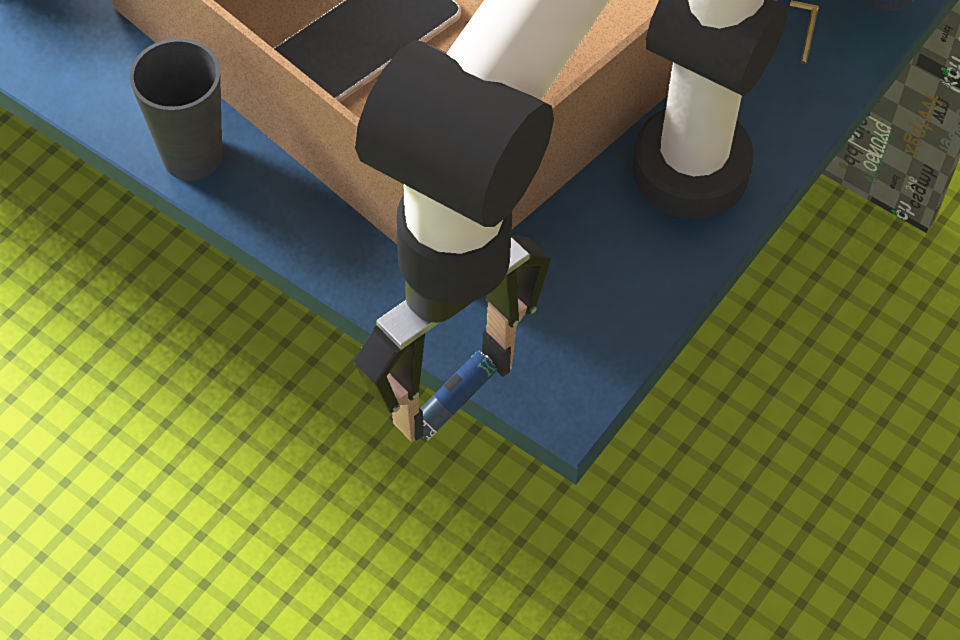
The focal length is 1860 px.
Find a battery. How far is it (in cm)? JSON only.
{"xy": [456, 392], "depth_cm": 118.8}
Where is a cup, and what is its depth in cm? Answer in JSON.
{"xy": [181, 84], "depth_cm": 147.0}
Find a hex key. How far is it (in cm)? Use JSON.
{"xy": [810, 26], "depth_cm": 157.7}
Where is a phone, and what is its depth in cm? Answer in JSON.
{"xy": [363, 39], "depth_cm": 155.7}
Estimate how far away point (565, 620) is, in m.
1.944
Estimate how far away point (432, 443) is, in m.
2.049
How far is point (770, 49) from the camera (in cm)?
135.4
